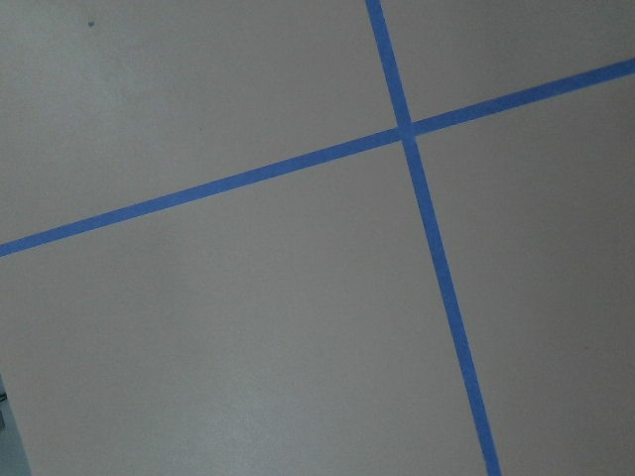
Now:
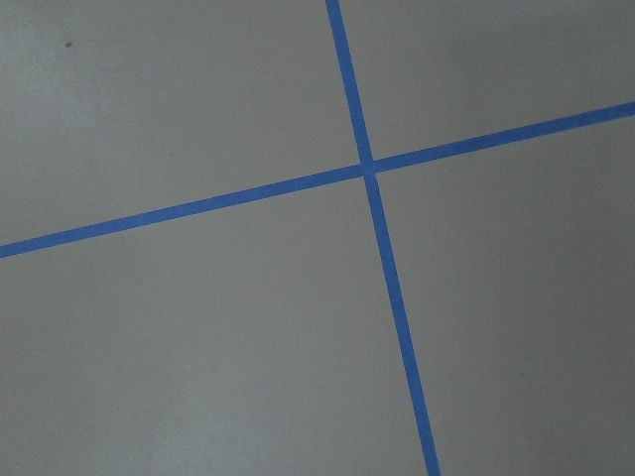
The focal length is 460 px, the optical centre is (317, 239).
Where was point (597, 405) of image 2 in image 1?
out of view
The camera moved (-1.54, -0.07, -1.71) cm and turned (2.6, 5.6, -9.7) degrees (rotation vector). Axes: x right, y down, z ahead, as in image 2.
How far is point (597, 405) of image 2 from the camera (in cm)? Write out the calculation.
In image 1: out of view, so can't triangulate
Depth ≈ 35.7 cm
